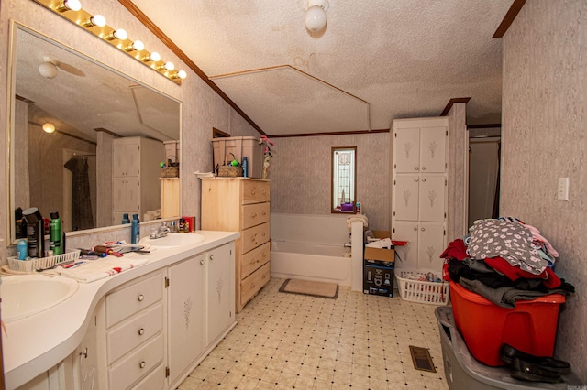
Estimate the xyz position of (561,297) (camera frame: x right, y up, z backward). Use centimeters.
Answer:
(114, -43, -108)

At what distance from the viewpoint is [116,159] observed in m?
1.79

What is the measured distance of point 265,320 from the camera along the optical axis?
2441 millimetres

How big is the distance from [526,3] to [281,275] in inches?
134

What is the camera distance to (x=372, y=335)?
2234mm

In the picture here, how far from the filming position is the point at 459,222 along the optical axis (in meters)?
2.91

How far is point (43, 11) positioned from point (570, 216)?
2875mm

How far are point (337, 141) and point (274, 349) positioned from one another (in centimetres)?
318

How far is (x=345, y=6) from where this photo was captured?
1.75 metres

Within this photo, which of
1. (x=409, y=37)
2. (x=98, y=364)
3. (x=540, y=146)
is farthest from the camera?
(x=409, y=37)

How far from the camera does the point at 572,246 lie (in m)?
1.15

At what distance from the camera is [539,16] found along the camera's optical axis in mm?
1395

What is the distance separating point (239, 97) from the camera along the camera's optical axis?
313 centimetres

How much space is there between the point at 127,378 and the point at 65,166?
124 centimetres

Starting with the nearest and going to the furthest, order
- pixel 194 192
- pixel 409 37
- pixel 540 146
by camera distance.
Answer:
pixel 540 146, pixel 409 37, pixel 194 192

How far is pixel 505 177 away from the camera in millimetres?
1753

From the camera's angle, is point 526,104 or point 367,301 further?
point 367,301

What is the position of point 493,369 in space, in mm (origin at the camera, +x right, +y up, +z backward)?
(888, -775, -1123)

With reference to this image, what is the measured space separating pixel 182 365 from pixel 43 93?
1.83 metres

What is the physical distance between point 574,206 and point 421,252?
87.6 inches

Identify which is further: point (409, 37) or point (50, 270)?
point (409, 37)

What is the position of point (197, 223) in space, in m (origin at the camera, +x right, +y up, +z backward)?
(-1.00, -0.30, -2.64)
